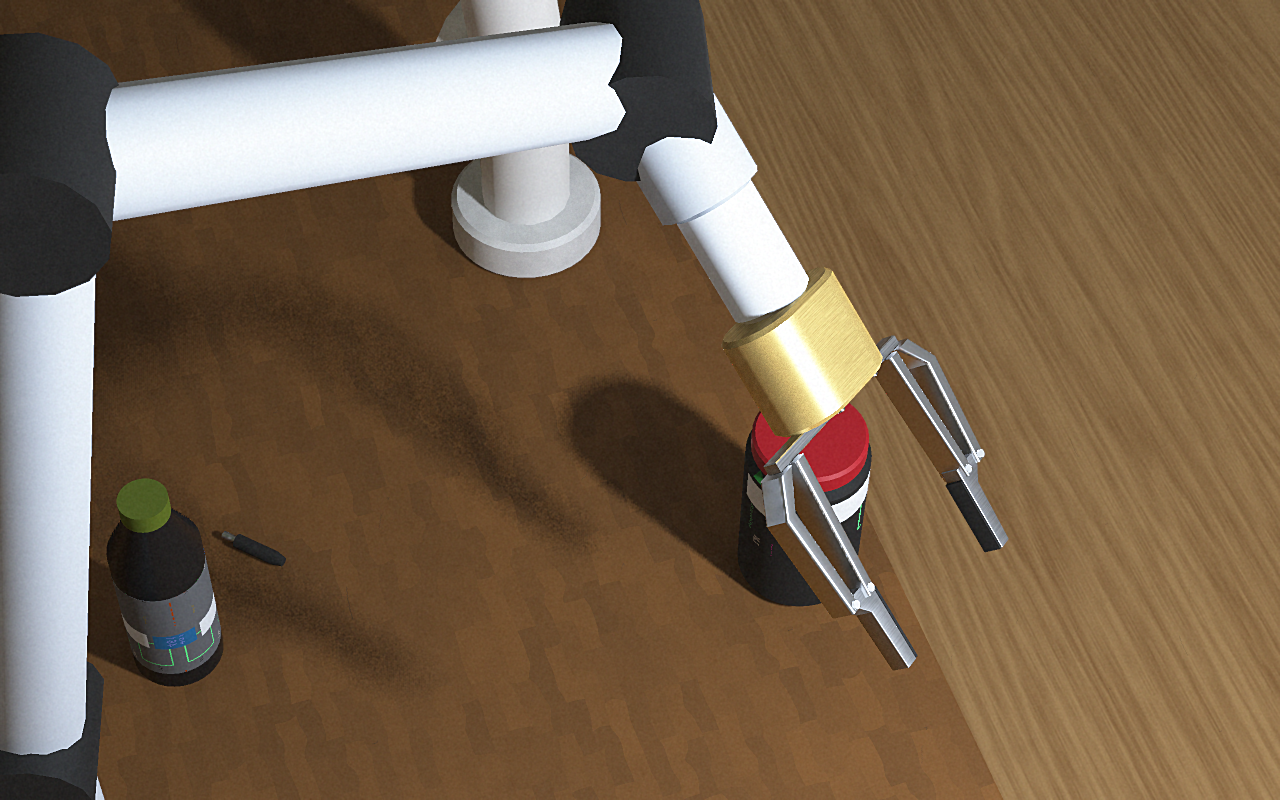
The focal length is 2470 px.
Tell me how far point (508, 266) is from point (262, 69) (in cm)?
71.9

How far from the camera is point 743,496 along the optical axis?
1550 mm

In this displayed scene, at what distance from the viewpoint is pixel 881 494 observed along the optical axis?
244.9 centimetres

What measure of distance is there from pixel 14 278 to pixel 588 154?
0.314 metres

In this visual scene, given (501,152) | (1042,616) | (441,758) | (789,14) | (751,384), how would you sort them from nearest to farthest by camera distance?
(501,152) < (751,384) < (441,758) < (1042,616) < (789,14)

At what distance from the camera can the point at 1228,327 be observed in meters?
2.591

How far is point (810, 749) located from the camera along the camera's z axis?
1.527 m

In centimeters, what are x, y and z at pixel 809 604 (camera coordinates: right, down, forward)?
(10.9, 13.1, 158.6)

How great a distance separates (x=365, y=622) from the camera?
1.582m

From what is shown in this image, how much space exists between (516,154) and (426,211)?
13.4 centimetres

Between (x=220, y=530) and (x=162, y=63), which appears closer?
(x=220, y=530)

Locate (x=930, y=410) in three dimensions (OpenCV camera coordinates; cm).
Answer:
(15.1, 0.5, 128.3)

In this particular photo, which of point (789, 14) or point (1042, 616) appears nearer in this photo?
point (1042, 616)

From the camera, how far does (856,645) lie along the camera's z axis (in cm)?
157.6

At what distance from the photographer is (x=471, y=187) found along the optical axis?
177.5 cm

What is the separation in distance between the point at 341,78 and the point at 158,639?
560 millimetres

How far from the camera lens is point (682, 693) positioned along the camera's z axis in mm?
1552
